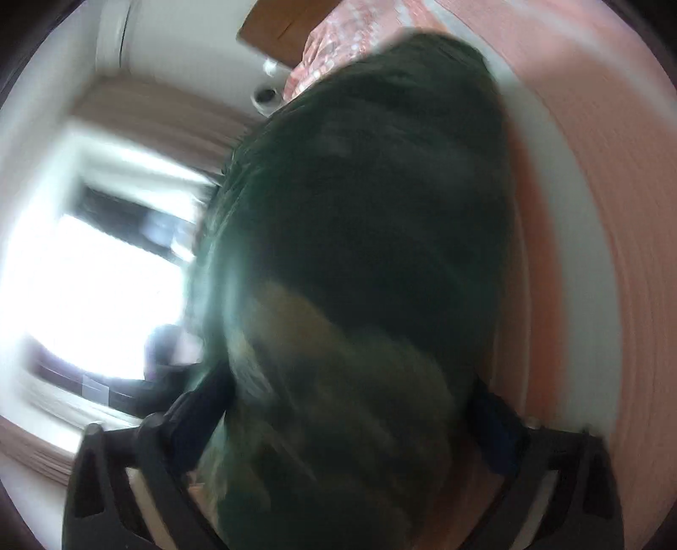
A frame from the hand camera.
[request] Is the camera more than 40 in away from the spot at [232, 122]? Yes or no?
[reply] Yes
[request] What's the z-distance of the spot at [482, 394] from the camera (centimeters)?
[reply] It's roughly 8.0 cm from the lens.
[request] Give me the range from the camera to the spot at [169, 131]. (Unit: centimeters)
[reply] Roughly 142.4 cm.
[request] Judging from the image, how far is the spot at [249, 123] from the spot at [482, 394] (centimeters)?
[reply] The distance is about 243.1 cm.
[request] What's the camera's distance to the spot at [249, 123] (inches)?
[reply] Somewhere near 71.1 in.
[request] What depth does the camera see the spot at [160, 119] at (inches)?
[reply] Maybe 53.0 in.
